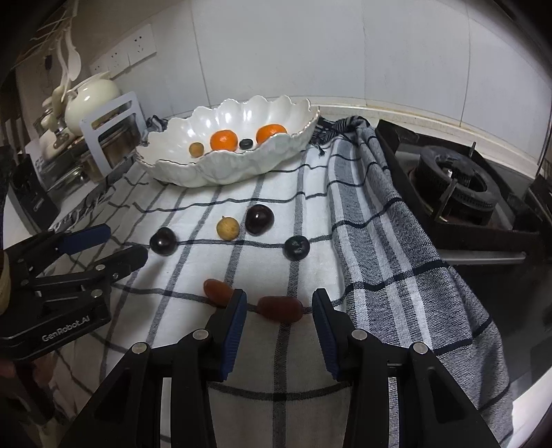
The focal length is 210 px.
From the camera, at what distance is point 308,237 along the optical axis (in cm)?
19.2

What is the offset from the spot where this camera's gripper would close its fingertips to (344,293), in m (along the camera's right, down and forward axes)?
(0.046, 0.004, 0.016)

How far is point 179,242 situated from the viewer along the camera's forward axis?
0.207m

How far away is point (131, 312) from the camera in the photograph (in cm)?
15.3

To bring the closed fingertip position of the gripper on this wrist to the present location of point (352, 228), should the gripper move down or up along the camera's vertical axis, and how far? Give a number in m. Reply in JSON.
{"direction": "up", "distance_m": 0.044}

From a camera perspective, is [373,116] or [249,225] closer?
[249,225]

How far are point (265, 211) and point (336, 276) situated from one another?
0.278ft

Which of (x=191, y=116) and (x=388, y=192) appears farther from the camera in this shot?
(x=191, y=116)

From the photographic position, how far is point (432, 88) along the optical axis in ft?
0.907

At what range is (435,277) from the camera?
0.118m

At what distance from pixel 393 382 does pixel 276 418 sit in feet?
0.253

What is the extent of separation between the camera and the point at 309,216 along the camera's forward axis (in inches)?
8.25

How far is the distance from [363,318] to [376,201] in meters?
0.113

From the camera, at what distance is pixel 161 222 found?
0.232m

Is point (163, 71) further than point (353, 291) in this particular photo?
Yes

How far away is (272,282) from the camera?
0.166 meters

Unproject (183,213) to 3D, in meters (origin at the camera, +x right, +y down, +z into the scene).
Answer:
(-0.116, -0.029, 0.238)

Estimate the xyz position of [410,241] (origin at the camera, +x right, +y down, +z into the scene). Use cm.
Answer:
(9.9, 0.3, 13.9)

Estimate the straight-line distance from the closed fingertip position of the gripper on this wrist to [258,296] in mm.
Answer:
36

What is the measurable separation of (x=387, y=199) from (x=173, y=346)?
0.185 metres

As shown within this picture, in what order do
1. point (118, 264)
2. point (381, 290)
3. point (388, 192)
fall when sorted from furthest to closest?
point (388, 192) > point (381, 290) > point (118, 264)

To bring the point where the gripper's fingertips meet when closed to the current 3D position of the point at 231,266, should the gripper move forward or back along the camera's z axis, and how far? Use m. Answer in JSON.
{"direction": "forward", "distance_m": 0.052}

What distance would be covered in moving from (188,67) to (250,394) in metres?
0.554

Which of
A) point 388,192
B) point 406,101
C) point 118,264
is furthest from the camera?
point 406,101

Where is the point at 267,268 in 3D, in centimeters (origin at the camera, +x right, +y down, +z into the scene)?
(-1.0, 2.6, 17.6)

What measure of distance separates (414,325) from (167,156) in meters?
0.385

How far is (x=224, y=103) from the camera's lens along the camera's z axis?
36.7 cm
